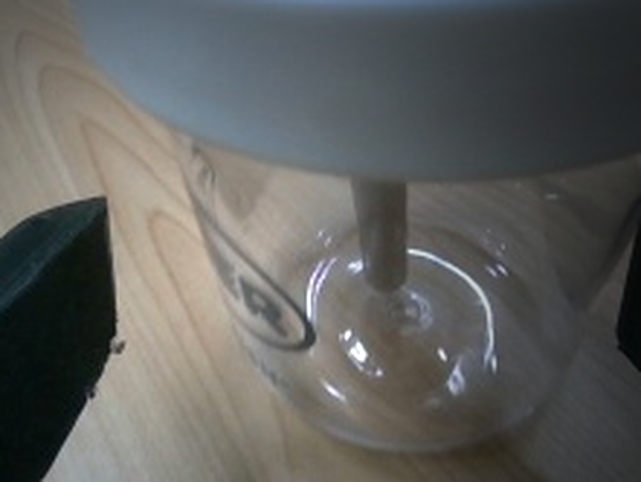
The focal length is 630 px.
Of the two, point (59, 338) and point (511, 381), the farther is point (511, 381).
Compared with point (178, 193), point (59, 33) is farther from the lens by 0.06 metres.
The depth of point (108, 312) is 0.09 metres.
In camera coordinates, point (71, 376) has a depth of 0.08 metres.
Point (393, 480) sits 0.12 metres from the camera.
